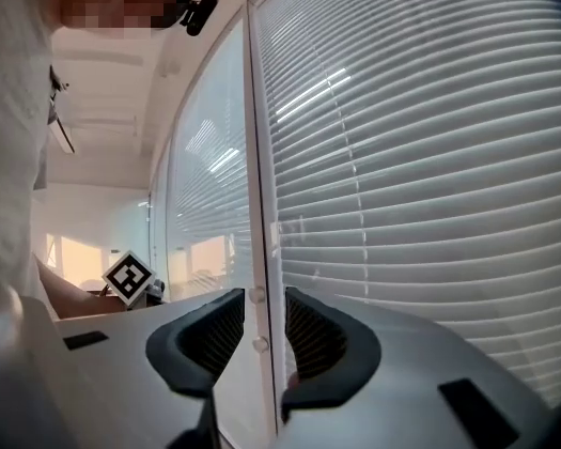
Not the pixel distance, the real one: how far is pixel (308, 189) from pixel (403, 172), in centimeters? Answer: 13.1
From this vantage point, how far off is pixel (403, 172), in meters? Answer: 0.157
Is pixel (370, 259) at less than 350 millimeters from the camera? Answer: Yep
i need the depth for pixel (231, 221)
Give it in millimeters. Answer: 391
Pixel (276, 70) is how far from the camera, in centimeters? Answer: 27.6
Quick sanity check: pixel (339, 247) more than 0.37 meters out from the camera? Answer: Nope
